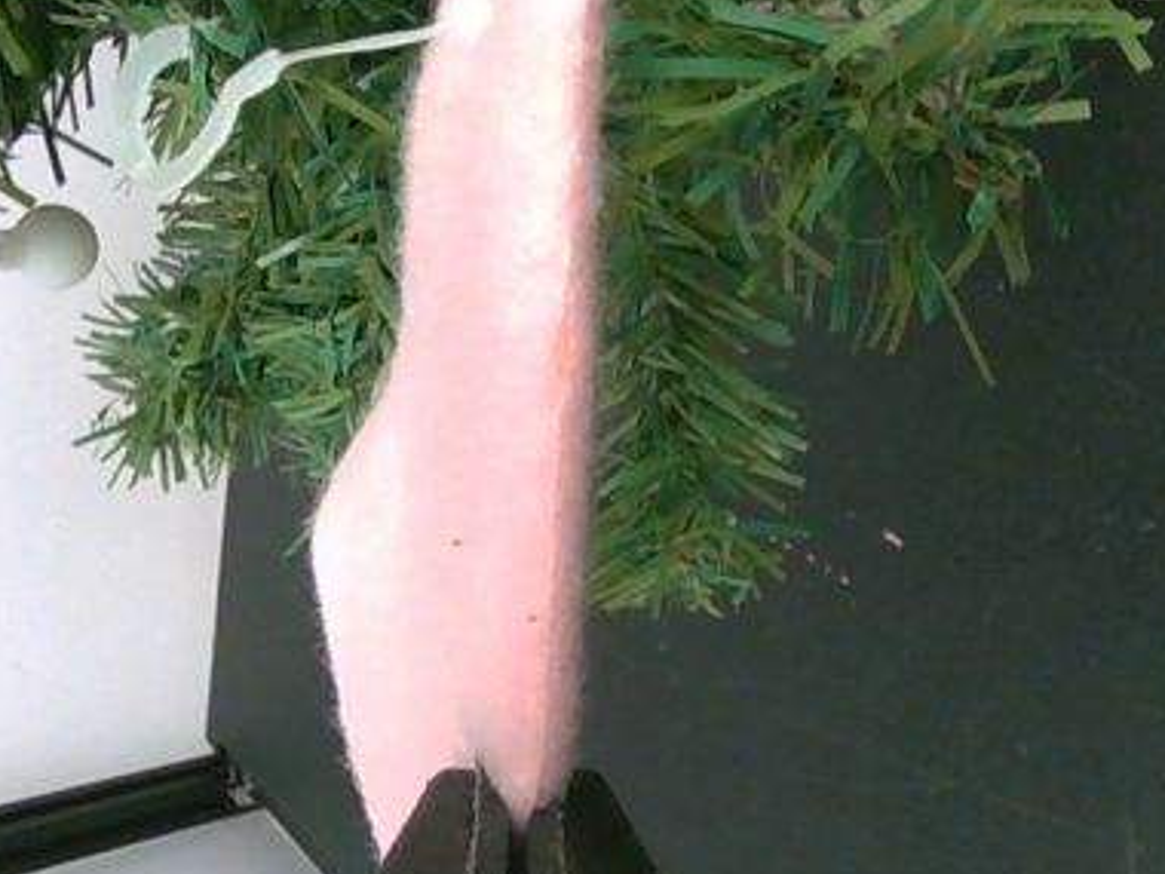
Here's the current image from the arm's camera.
For an observer way out past the pink felt bow and the white bead @ (53, 243), facing the camera, which would be the background object, the white bead @ (53, 243) or the pink felt bow?
[A] the white bead
[B] the pink felt bow
[B] the pink felt bow

If the two objects switched spots, which would shift right in the camera's view, the pink felt bow or the white bead @ (53, 243)?
[A] the white bead
[B] the pink felt bow
[A] the white bead

To stack the white bead @ (53, 243) on top of the pink felt bow, which way across the picture must the white bead @ (53, 243) be moved, left or right?
[A] right
[B] left
[A] right

Suppose a depth sensor read the pink felt bow as exactly as far away as the white bead @ (53, 243), and the reading for the white bead @ (53, 243) was accurate. Was the reading for the pink felt bow too low or too high?
[A] too low
[B] too high
[B] too high

